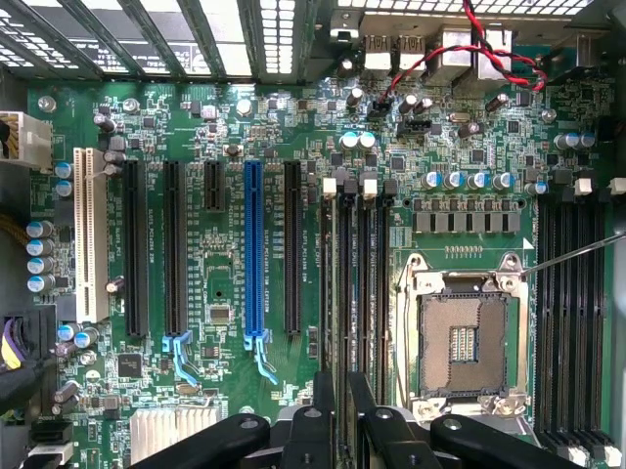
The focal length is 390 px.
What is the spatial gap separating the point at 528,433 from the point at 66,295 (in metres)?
0.257

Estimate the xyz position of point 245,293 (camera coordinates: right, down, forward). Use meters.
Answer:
(-0.035, 0.029, 0.202)

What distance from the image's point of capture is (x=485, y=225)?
212 mm

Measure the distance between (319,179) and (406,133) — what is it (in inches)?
2.11

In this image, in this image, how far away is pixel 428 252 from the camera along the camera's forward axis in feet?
0.707

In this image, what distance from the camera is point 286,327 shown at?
0.675 ft

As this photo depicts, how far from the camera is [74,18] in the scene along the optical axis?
14.5 cm

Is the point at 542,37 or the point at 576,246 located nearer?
the point at 542,37

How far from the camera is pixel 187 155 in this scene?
0.670ft

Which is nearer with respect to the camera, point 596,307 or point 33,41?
point 33,41

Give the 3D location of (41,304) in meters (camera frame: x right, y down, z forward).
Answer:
(-0.142, 0.034, 0.200)

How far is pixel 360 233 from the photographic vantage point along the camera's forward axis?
210 millimetres

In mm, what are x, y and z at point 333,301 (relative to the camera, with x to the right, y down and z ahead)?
(11, 34, 211)

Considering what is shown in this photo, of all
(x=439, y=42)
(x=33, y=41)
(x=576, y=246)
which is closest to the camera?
(x=33, y=41)

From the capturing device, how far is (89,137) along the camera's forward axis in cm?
20.0

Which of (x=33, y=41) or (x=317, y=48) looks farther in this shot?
(x=317, y=48)

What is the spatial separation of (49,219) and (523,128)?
264 millimetres

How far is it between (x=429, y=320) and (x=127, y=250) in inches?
6.55

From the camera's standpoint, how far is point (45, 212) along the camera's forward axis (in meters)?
0.199

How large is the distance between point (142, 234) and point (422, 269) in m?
0.152

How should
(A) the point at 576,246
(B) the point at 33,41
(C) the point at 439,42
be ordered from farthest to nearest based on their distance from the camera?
(A) the point at 576,246
(C) the point at 439,42
(B) the point at 33,41

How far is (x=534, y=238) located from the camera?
0.220m

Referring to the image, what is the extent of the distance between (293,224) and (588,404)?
201 millimetres
